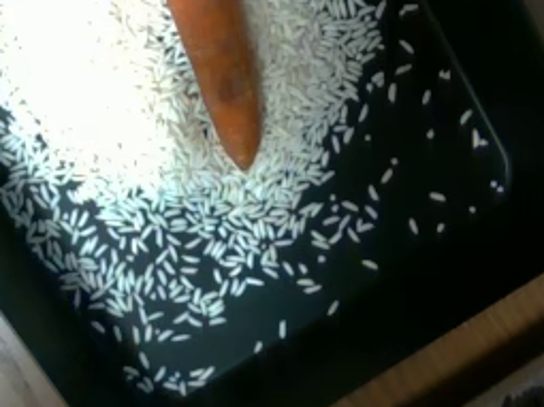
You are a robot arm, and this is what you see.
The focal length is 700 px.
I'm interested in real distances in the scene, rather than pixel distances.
Question: What's the spatial distance between the spot at pixel column 493, row 158 and the spot at pixel column 272, row 286? Reply in plain English.
Answer: They're about 9.5 centimetres apart.

Question: Is the spot at pixel column 453, row 50 less than 40 centimetres from the camera? Return a boolean.
Answer: True

Question: What depth does the camera see the spot at pixel column 493, row 158 at? Reply in plain English.
Answer: Estimated at 27.1 centimetres.

Question: Estimate the distance between the camera and the spot at pixel column 94, row 22. Reply in plain English.
Answer: It's about 23.0 centimetres away.

Question: From the camera's point of view, is the spot at pixel column 69, row 271 more than 40 centimetres away? Return a boolean.
Answer: False

